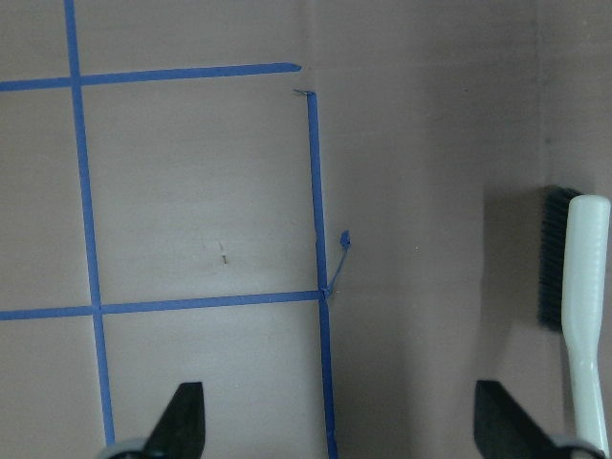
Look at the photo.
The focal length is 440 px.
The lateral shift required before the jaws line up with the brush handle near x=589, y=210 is 248mm to the right.
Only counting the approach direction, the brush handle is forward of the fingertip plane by 262mm.
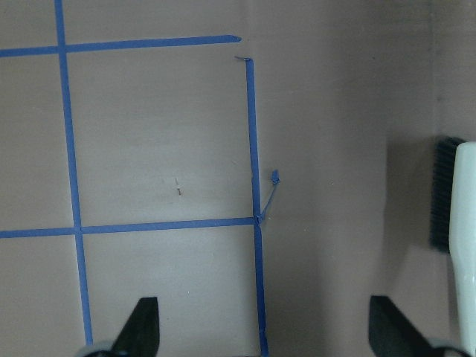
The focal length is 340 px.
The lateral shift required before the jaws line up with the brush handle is 246mm to the right.
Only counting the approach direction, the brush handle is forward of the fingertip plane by 246mm.
